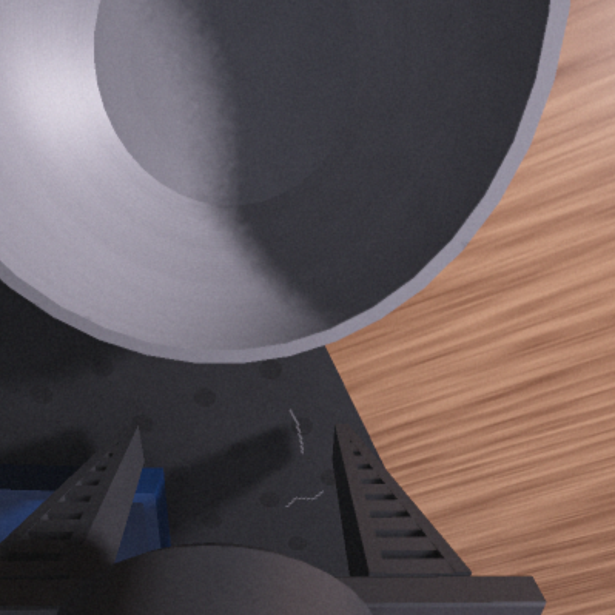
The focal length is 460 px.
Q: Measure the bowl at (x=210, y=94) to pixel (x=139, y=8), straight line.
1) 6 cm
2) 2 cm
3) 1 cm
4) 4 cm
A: 2
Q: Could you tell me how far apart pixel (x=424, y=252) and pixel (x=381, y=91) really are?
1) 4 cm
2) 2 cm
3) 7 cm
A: 1
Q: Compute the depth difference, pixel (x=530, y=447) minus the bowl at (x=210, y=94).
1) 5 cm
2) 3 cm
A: 1
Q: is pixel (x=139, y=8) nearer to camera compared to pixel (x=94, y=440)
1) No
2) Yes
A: 2
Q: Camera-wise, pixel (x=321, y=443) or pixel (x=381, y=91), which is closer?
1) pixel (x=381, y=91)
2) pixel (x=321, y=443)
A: 1
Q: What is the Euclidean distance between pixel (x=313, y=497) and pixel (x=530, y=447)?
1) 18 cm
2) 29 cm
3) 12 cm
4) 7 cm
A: 4
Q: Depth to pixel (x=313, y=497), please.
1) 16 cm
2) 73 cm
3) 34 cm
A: 1
